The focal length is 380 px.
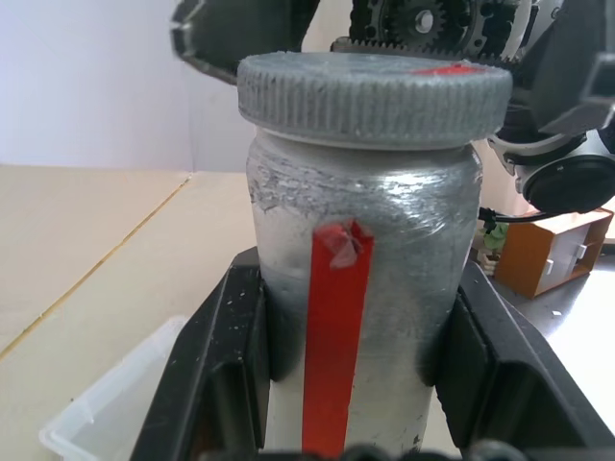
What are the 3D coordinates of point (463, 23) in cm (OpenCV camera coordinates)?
(4.5, -6.0, 10.9)

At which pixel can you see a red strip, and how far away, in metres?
(333,335), 0.064 metres

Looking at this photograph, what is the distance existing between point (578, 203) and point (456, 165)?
302 millimetres

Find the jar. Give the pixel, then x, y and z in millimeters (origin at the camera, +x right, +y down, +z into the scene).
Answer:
[359, 289], at (8, 9, 60)

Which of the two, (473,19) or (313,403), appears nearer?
(313,403)

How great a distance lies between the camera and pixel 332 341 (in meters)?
0.065

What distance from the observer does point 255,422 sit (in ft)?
0.217

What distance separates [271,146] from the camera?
62mm

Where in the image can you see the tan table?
(86, 240)

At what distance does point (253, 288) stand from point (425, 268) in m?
0.032

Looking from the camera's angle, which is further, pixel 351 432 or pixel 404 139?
pixel 351 432

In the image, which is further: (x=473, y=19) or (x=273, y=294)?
(x=473, y=19)

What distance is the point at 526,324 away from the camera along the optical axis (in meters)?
0.065

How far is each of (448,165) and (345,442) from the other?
59 mm

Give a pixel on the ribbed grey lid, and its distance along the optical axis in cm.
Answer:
(374,94), 5.2 cm

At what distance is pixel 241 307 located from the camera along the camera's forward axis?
0.068 metres

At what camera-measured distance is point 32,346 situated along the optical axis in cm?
28.6

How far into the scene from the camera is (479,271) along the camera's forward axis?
3.11 inches

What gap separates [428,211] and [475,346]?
2.4 cm

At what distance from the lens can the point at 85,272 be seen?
1.247ft

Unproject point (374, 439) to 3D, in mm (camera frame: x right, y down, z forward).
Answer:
(14, 44, 79)
